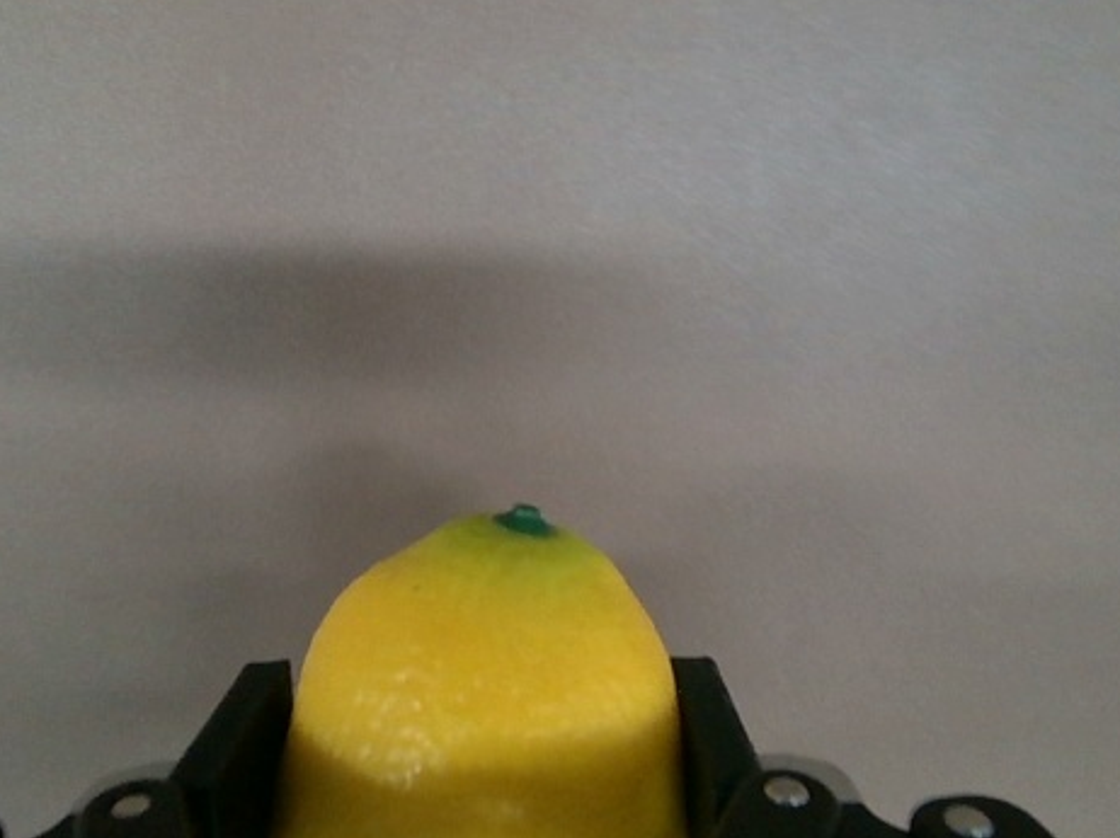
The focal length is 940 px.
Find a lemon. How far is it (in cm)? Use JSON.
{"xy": [483, 754], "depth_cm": 11.6}
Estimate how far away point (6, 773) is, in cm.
23.8
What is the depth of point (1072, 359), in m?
0.21
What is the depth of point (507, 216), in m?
0.21
